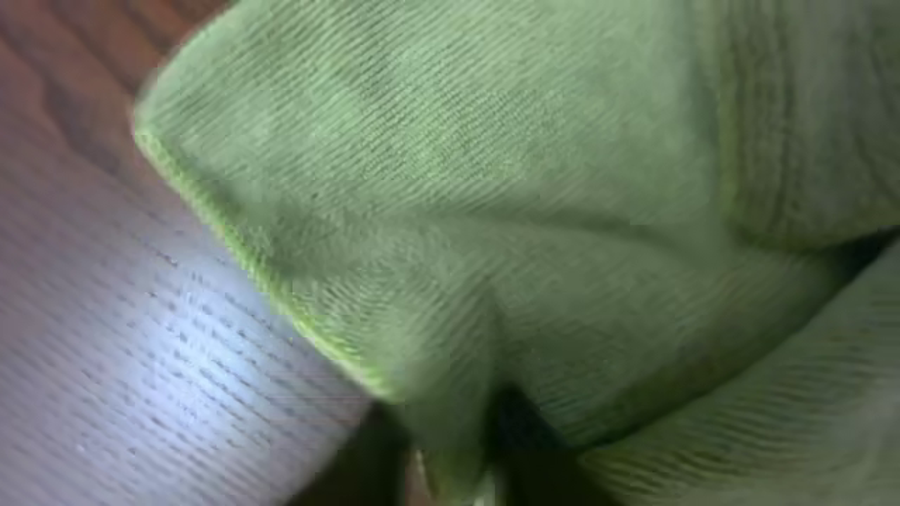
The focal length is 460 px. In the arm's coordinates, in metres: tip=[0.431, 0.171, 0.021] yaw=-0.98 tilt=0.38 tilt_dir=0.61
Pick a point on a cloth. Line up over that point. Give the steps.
Cloth: pixel (464, 211)
Going straight down, the gripper lands at: (445, 413)
Offset right in the picture ≈ 0.004 m
Offset up in the picture ≈ 0.044 m
Picture right, in the arm's axes = (cos(yaw), sin(yaw)) = (cos(-0.98), sin(-0.98)) = (0.557, -0.830)
Picture up, in the arm's axes = (-sin(yaw), cos(yaw)) = (0.830, 0.557)
Move = offset right × picture right + offset up × picture up = 0.004 × (0.557, -0.830) + 0.044 × (0.830, 0.557) = (0.039, 0.021) m
New position = tip + move = (0.431, 0.171) + (0.039, 0.021) = (0.470, 0.192) m
Length of the move = √(0.039² + 0.021²) = 0.044 m
Lined up already (within 0.02 m)? 0.044 ≥ 0.02, so no
